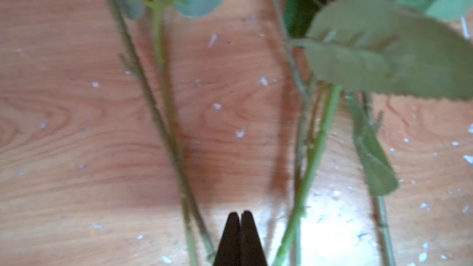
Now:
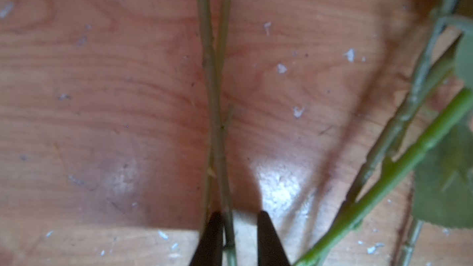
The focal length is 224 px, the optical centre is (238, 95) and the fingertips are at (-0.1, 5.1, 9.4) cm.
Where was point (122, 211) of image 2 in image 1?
[133, 245]
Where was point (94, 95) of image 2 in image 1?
[99, 161]
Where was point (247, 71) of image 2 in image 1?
[193, 115]
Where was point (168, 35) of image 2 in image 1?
[136, 108]
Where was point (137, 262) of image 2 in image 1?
out of view
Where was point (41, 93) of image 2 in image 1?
[69, 168]
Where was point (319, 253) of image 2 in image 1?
[286, 246]
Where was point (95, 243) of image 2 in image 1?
out of view
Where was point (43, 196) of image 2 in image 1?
[79, 244]
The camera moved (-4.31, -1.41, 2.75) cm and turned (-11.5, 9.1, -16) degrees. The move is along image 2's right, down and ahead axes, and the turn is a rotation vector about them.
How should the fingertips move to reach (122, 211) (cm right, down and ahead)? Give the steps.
Match in image 1: (133, 245)
Lens distortion: small
Corrected for the turn = (133, 245) rotated by (11.5, -9.1, 16) degrees = (66, 161)
Disparity in x = 66 − 122 = -56 px
Pixels from centre = 66 − 238 = -172 px
Depth = (focal length × move right − pixels from centre × move ahead) / disparity = (224 × (-4.31) − (-172) × 2.75) / (-56) = (-965.44 − (-473)) / (-56) = -492.44 / (-56) = 8.8 cm
Right of the camera ≈ -4.6 cm
Down from the camera ≈ 4.3 cm
From the fingertips = (right, down, depth) − fingertips = (-4.6, 4.3, 8.8) − (-0.1, 5.1, 9.4) = (-4.5, -0.8, -0.6) cm
Between the fingers? maybe
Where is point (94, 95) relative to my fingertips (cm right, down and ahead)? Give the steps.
Match in image 1: (99, 161)
Lens distortion: small
Corrected for the turn = (99, 161) rotated by (11.5, -9.1, 16) degrees = (40, 70)
Disparity in x = 40 − 94 = -54 px
Pixels from centre = 40 − 238 = -198 px
Depth = (focal length × move right − pixels from centre × move ahead) / disparity = (224 × (-4.31) − (-198) × 2.75) / (-54) = (-965.44 − (-544.5)) / (-54) = -420.94 / (-54) = 7.8 cm
Right of the camera = (x − centre x) × depth / focal length = (94 − 238) × 7.8 / 224 = -5.0 cm
Down from the camera = (y − centre y) × depth / focal length = (95 − 95) × 7.8 / 224 = 0.0 cm
From the fingertips = (right, down, depth) − fingertips = (-5.0, 0.0, 7.8) − (-0.1, 5.1, 9.4) = (-4.9, -5.1, -1.6) cm
Between the fingers? no
